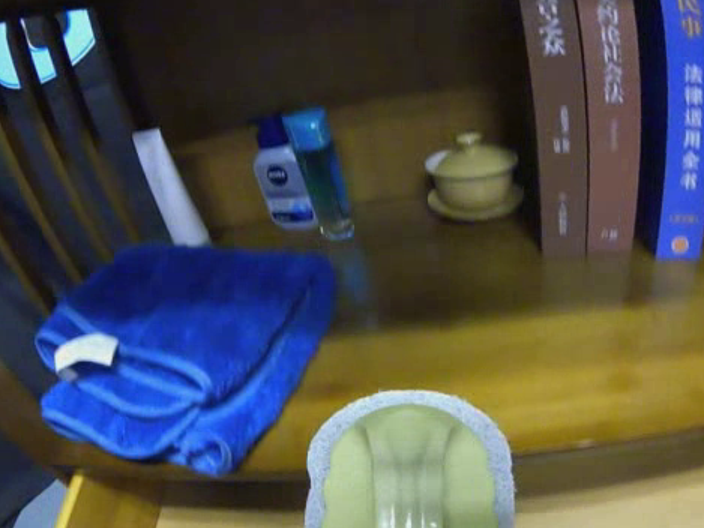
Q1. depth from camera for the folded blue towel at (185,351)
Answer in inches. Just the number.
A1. 10.5

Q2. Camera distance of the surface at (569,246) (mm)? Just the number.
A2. 351

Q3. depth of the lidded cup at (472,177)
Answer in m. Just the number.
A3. 0.389

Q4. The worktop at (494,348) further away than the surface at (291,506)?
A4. no

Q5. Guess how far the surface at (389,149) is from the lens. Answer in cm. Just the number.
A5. 48.6

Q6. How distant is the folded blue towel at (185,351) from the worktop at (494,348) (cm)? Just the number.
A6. 18.4

